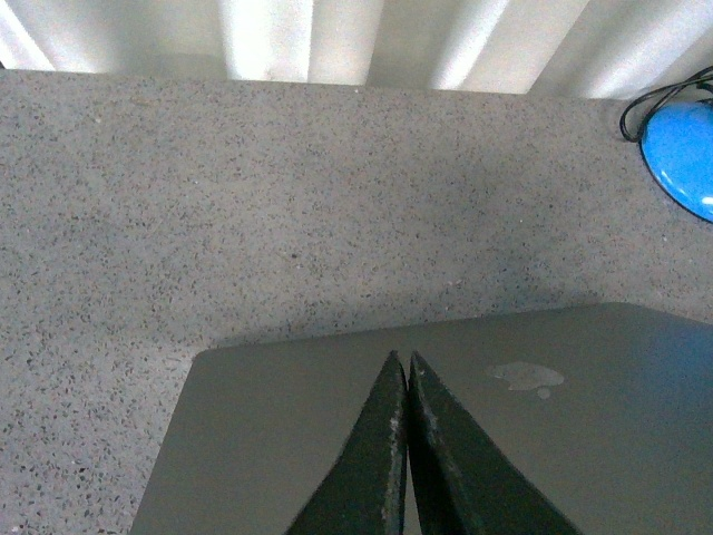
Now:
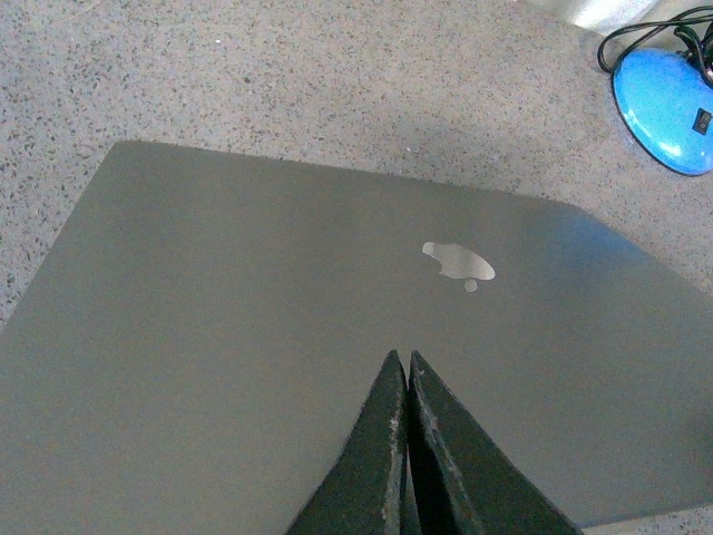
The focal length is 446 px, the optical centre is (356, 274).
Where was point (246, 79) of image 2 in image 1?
[293, 255]
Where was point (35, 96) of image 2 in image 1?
[126, 323]
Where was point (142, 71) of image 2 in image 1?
[205, 274]
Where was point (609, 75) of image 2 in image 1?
[637, 142]
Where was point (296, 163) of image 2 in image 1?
[350, 329]
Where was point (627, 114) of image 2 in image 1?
[663, 178]
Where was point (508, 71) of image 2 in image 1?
[533, 170]
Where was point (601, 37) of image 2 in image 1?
[621, 104]
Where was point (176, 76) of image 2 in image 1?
[234, 270]
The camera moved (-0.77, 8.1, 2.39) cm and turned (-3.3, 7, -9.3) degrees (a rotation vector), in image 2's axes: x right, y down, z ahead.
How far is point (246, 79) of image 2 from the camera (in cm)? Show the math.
In image 1: (293, 255)
Lens distortion: small
Corrected for the turn = (293, 255) rotated by (3.3, -7, 9.3) degrees = (242, 214)
Parallax in y = 214 - 79 = 135 px
Pixels from centre = 214 - 274 = -60 px
Depth = (focal length * move down - pixels from centre * move ahead) / parallax = (446 * 8.1 - (-60) * 2.39) / 135 = (3612.6 - (-143.4)) / 135 = 3756 / 135 = 27.8 cm
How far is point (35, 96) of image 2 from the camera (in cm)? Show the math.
In image 1: (126, 323)
Lens distortion: small
Corrected for the turn = (126, 323) rotated by (3.3, -7, 9.3) degrees = (50, 255)
Parallax in y = 255 - 96 = 159 px
Pixels from centre = 255 - 274 = -19 px
Depth = (focal length * move down - pixels from centre * move ahead) / parallax = (446 * 8.1 - (-19) * 2.39) / 159 = (3612.6 - (-45.41)) / 159 = 3658.01 / 159 = 23.0 cm
